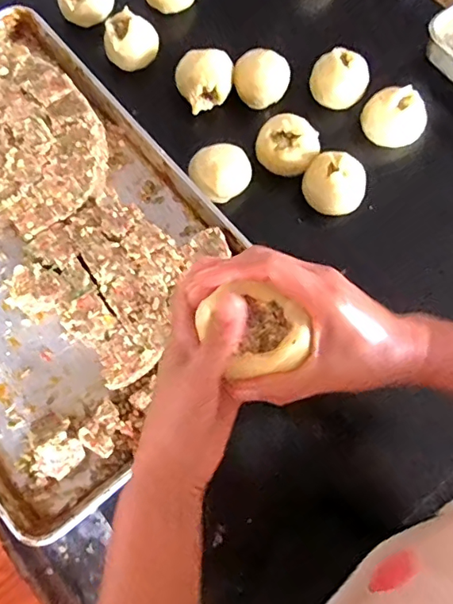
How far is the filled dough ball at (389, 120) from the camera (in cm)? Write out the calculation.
Edge pixels: (359, 116), (428, 116)
True size ≈ 9.2 cm
Size in pixels = 428 − 359 = 69 px
Focal length ≈ 500 px
Depth = focal length × true size ÷ size in pixels = 500 × 9.2 ÷ 69 = 66.7 cm
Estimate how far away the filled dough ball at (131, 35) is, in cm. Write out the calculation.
Edge pixels: (127, 6), (127, 72)
True size ≈ 9.3 cm
Size in pixels = 72 − 6 = 66 px
Depth = focal length × true size ÷ size in pixels = 500 × 9.3 ÷ 66 = 70.5 cm
